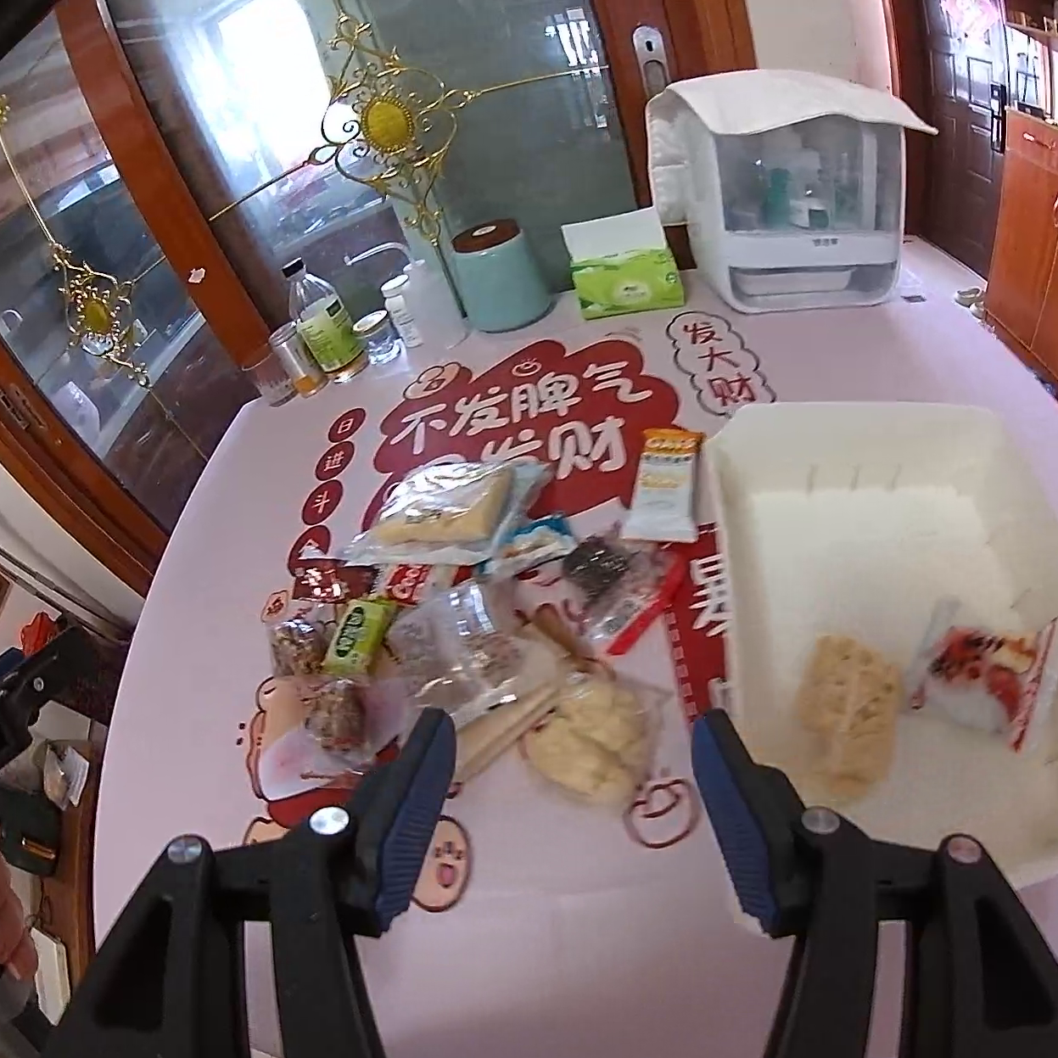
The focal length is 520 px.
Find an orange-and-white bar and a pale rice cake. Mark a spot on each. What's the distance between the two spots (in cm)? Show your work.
Orange-and-white bar: at (665, 484), depth ≈ 38.3 cm
Pale rice cake: at (848, 713), depth ≈ 25.7 cm
Difference in the image plane ≈ 17.1 cm
Depth difference = 38.3 - 25.7 = 12.6 cm
Total distance = sqrt(difference in the image plane^2 + depth difference^2) = sqrt(17.1^2 + 12.6^2) = 21.2 cm
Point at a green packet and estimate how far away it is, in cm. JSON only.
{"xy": [357, 635], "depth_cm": 37.7}
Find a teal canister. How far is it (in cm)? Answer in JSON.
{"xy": [500, 272], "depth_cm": 54.6}
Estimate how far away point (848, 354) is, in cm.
46.4
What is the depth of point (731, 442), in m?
0.346
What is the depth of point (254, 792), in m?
0.337
